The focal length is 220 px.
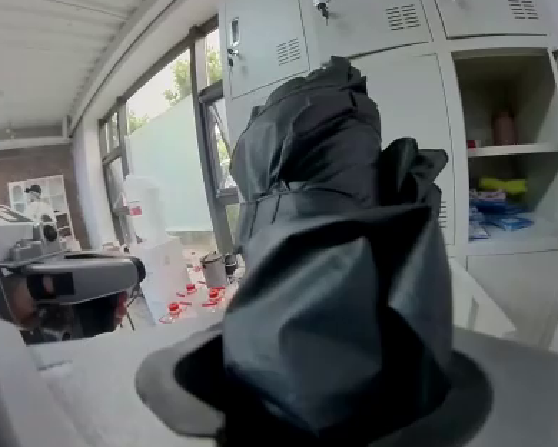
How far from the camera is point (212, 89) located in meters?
1.392

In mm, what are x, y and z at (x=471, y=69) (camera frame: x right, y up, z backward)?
(466, 376, -331)

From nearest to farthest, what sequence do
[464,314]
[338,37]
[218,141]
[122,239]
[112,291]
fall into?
[112,291]
[464,314]
[338,37]
[218,141]
[122,239]

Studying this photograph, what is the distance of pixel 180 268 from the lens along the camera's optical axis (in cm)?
148.1

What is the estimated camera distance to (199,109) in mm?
1522

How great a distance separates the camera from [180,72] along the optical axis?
1.668 m

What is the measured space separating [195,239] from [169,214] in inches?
17.32

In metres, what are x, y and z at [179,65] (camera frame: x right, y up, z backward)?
(-0.970, 1.445, -1.658)

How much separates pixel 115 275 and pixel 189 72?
6.887 feet

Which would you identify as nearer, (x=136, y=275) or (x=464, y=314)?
(x=136, y=275)

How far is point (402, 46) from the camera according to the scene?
0.328m

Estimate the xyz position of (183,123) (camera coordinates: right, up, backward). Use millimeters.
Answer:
(-871, 873, -1768)

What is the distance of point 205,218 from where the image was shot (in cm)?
191.3

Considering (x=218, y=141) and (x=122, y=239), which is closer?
(x=218, y=141)

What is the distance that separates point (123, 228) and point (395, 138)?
3.454m

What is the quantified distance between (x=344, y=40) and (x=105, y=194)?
12.285 ft

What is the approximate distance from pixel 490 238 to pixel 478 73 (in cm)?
43.9

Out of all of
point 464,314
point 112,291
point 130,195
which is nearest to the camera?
point 112,291

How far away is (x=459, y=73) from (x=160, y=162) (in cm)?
240.0

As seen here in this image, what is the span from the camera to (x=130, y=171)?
2441 millimetres

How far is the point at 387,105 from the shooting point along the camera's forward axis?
1.252ft

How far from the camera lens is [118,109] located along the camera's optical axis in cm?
227.9

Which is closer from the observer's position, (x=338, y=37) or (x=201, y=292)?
(x=338, y=37)
